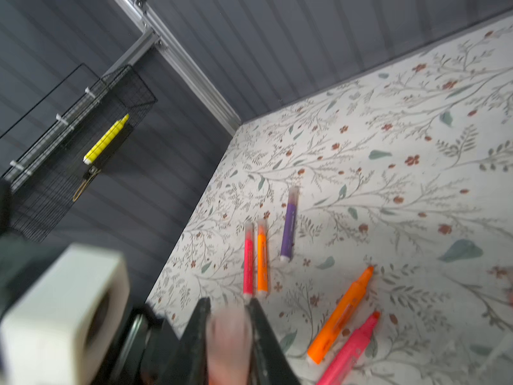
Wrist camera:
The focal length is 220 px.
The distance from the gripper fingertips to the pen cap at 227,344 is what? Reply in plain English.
Straight-line range from the fingertips to the pen cap at 227,344: 2.2 centimetres.
